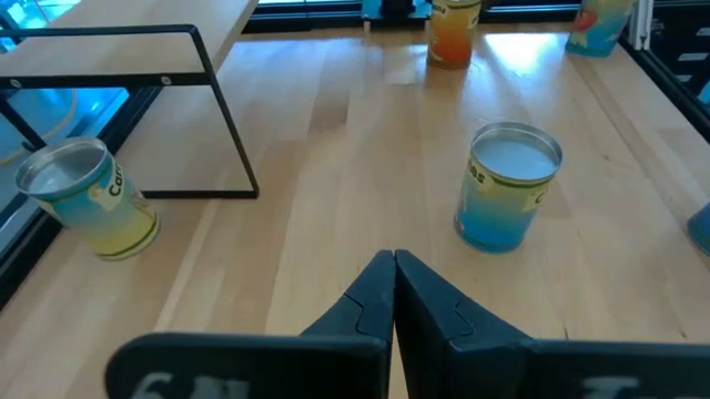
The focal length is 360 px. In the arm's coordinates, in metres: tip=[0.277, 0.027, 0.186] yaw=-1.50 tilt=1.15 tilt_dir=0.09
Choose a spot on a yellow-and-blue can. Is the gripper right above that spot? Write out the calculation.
Yellow-and-blue can: at (507, 184)
Where the gripper would land: below the picture
Error right in the picture ≈ 0.096 m
Error up in the picture ≈ 0.133 m
Picture right, in the arm's axes = (cos(yaw), sin(yaw)) = (cos(-1.50), sin(-1.50)) = (0.071, -0.997)
Picture up, in the arm's axes = (-sin(yaw), cos(yaw)) = (0.997, 0.071)
Move = error right × picture right + error up × picture up = 0.096 × (0.071, -0.997) + 0.133 × (0.997, 0.071) = (0.139, -0.086) m
New position = tip + move = (0.277, 0.027) + (0.139, -0.086) = (0.416, -0.059) m
Length of the move = √(0.139² + (-0.086)²) = 0.163 m
Lined up (within 0.02 m)? 0.163 ≥ 0.02, so no
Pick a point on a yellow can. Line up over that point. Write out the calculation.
Yellow can: at (90, 200)
Where the gripper would land: below the picture
Error right in the picture ≈ -0.232 m
Error up in the picture ≈ 0.144 m
Picture right, in the arm's axes = (cos(yaw), sin(yaw)) = (cos(-1.50), sin(-1.50)) = (0.071, -0.997)
Picture up, in the arm's axes = (-sin(yaw), cos(yaw)) = (0.997, 0.071)
Move = error right × picture right + error up × picture up = -0.232 × (0.071, -0.997) + 0.144 × (0.997, 0.071) = (0.127, 0.242) m
New position = tip + move = (0.277, 0.027) + (0.127, 0.242) = (0.404, 0.269) m
Length of the move = √(0.127² + 0.242²) = 0.273 m
Already lined up (within 0.02 m)? 0.273 ≥ 0.02, so no
